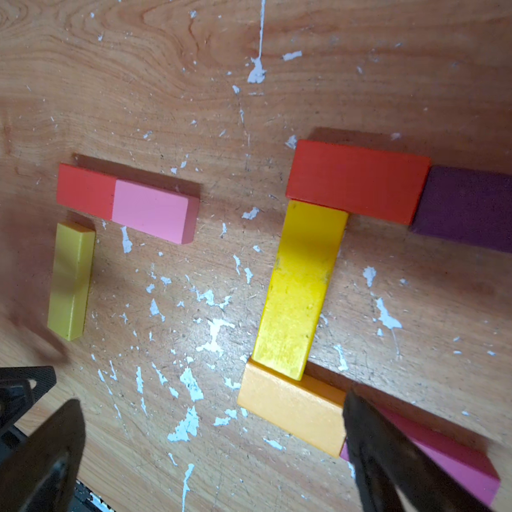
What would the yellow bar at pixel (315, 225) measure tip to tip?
Estimated 8.9 centimetres.
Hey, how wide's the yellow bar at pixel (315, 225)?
Best guess: 2.9 centimetres.
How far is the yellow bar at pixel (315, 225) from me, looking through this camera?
Roughly 14.8 centimetres from the viewpoint.
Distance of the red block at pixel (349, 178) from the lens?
The depth is 13.9 centimetres.
